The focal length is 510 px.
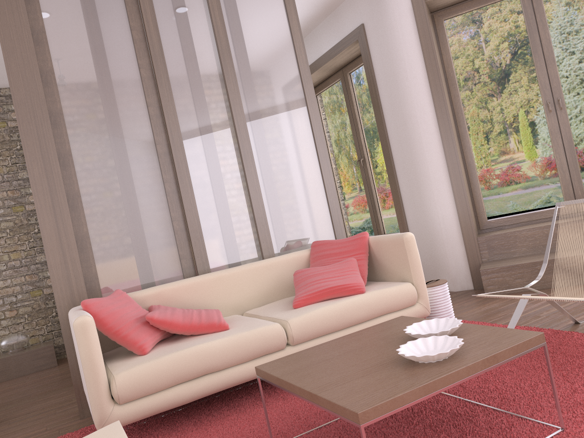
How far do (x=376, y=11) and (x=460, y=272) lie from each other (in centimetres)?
274

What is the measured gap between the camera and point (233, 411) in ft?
9.35

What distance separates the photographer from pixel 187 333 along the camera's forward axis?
301 cm

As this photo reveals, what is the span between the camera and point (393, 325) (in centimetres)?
247

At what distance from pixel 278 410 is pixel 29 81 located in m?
2.70

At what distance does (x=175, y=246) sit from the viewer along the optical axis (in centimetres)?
387

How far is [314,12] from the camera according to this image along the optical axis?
5683 millimetres

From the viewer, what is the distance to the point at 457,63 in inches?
199

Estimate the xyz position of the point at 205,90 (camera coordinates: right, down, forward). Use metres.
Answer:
(-0.69, -1.03, 4.06)

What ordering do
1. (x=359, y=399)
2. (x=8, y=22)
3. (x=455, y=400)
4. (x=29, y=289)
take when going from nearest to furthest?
(x=359, y=399)
(x=455, y=400)
(x=8, y=22)
(x=29, y=289)

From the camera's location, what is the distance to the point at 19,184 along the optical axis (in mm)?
5895

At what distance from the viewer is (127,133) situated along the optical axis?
3803 mm

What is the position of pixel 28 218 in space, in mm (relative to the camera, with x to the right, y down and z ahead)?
(-3071, -10, 5901)

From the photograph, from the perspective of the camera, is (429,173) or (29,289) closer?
(429,173)

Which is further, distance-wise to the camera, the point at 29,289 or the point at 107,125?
the point at 29,289

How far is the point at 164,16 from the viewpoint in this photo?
3972 millimetres

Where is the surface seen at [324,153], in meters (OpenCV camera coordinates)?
(0.28, -0.57, 4.41)

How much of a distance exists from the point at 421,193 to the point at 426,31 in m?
1.53

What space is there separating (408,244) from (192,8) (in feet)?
8.33

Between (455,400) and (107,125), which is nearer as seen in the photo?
(455,400)

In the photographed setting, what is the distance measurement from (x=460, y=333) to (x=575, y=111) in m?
3.54

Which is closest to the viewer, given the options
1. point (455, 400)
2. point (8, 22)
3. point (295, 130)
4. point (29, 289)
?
point (455, 400)

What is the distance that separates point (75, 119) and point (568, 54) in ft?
14.2
